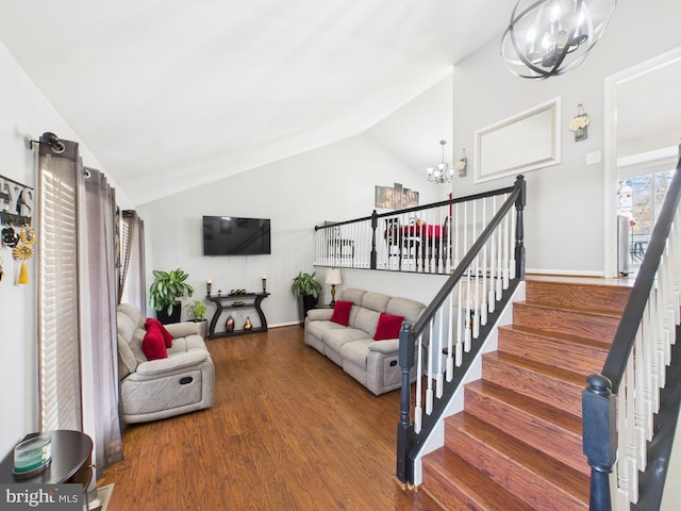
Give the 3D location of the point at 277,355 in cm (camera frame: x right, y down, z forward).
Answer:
(-99, 156, 454)

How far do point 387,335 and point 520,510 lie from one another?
2168 mm

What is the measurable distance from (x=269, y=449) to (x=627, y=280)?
11.7ft

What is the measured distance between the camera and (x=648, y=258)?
1.33m

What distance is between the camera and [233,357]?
445 cm

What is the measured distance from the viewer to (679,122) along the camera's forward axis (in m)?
4.49

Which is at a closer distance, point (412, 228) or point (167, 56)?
point (167, 56)

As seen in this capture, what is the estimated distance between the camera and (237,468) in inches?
83.1

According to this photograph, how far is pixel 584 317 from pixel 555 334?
221 millimetres

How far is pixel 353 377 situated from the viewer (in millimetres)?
3568

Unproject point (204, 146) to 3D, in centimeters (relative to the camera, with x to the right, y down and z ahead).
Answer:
(-161, -129, 343)

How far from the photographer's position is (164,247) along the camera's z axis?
17.6 feet

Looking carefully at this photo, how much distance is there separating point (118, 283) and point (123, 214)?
961 mm

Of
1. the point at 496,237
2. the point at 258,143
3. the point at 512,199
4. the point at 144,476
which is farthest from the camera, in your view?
the point at 258,143

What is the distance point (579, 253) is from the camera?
3152 millimetres

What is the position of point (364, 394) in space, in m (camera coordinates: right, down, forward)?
(0.27, 1.55, 3.24)

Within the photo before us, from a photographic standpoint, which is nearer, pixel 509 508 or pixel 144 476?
pixel 509 508

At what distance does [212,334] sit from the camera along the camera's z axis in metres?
5.44

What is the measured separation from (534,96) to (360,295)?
3.55 metres

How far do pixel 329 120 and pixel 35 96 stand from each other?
11.1ft

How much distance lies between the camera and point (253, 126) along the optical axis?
3.34 metres

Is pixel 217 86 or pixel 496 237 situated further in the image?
pixel 496 237

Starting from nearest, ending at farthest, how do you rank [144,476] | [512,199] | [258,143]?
1. [144,476]
2. [512,199]
3. [258,143]
